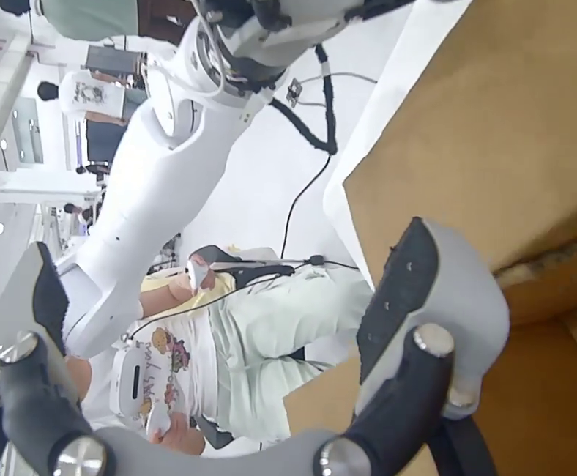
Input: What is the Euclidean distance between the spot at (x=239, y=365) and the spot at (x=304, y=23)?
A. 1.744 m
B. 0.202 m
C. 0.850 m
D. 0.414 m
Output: C. 0.850 m
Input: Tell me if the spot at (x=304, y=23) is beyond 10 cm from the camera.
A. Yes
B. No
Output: A. Yes
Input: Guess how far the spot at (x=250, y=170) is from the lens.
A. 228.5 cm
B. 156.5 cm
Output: A. 228.5 cm
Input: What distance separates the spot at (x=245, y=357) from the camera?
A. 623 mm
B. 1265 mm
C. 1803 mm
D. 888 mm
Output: D. 888 mm
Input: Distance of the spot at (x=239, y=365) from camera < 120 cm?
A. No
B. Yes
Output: B. Yes
